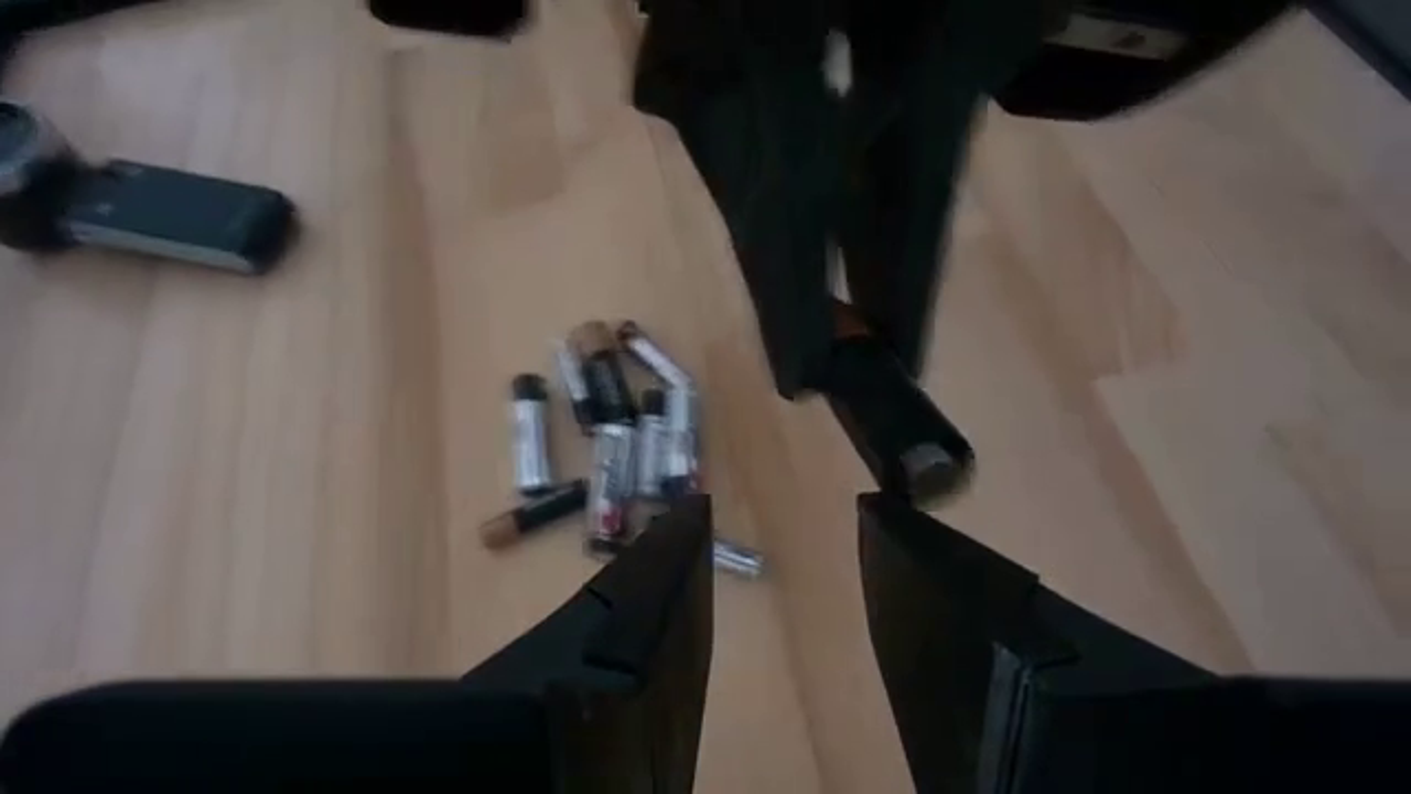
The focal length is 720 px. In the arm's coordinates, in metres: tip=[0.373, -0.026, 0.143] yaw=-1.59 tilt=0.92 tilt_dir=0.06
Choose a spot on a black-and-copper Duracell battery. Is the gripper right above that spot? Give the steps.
Black-and-copper Duracell battery: at (561, 503)
Going straight down, the gripper lands at: (787, 697)
Gap right in the picture ≈ -0.079 m
Gap up in the picture ≈ 0.066 m
Picture right, in the arm's axes = (cos(yaw), sin(yaw)) = (cos(-1.59), sin(-1.59)) = (-0.019, -1.000)
Picture up, in the arm's axes = (-sin(yaw), cos(yaw)) = (1.000, -0.019)
Move = gap right × picture right + gap up × picture up = -0.079 × (-0.019, -1.000) + 0.066 × (1.000, -0.019) = (0.068, 0.078) m
New position = tip + move = (0.373, -0.026) + (0.068, 0.078) = (0.441, 0.052) m
Length of the move = √(0.068² + 0.078²) = 0.103 m
Lined up (within 0.02 m)? 0.103 ≥ 0.02, so no
